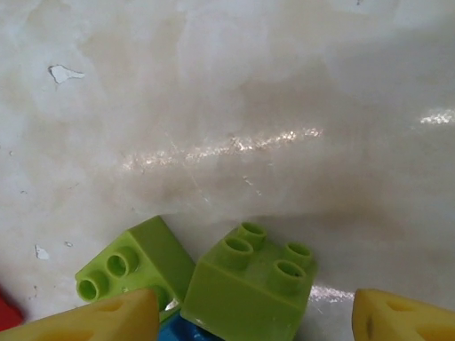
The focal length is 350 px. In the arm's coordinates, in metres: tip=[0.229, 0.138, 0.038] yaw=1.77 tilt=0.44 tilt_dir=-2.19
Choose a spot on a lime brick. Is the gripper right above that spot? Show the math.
Lime brick: pixel (244, 290)
Going straight down, the gripper lands at: (256, 305)
Gap right in the image ~ -0.003 m
Gap up in the image ~ 0.004 m
Image right, in the arm's axes = (cos(yaw), sin(yaw)) = (cos(1.77), sin(1.77)) = (-0.198, 0.980)
Image up, in the arm's axes = (-sin(yaw), cos(yaw)) = (-0.980, -0.198)
Move = gap right * image right + gap up * image up = -0.003 * (-0.198, 0.980) + 0.004 * (-0.980, -0.198) = (-0.003, -0.004) m
New position = tip + move = (0.229, 0.138) + (-0.003, -0.004) = (0.226, 0.134) m
Length of the move = sqrt((-0.003)**2 + (-0.004)**2) = 0.005 m
Lined up (within 0.02 m)? 0.005 < 0.02, so yes
